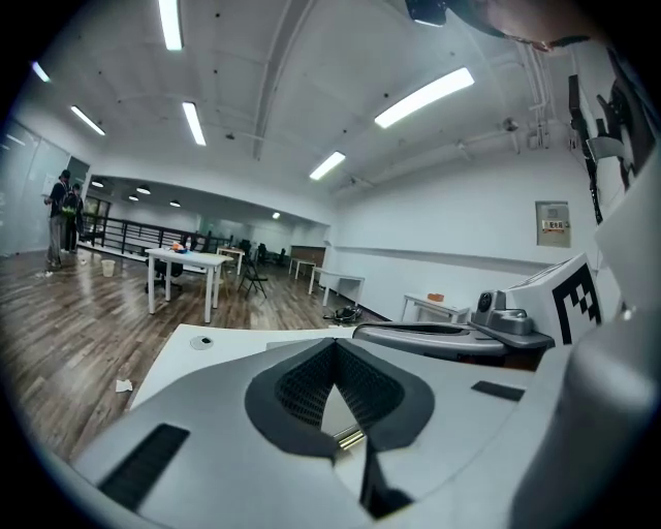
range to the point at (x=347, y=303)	12.4 feet.
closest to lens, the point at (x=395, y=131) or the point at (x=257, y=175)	The point at (x=395, y=131).
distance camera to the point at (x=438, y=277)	7.3 feet.
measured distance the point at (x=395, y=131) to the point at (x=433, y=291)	8.8 feet.
